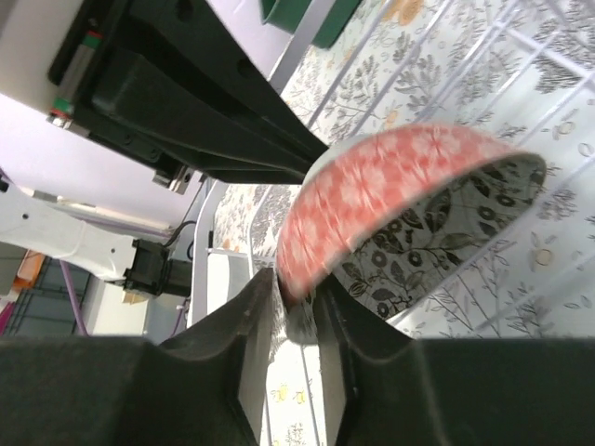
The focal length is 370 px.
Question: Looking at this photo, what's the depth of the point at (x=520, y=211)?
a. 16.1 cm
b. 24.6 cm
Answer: a. 16.1 cm

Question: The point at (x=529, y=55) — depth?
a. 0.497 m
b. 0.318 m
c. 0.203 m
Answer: c. 0.203 m

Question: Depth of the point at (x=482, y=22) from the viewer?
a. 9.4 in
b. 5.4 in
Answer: a. 9.4 in

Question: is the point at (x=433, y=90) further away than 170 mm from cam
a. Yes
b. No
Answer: a. Yes

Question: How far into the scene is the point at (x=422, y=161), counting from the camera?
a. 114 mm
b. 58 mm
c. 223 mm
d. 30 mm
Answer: a. 114 mm

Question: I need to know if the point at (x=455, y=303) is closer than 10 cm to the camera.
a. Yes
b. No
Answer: b. No

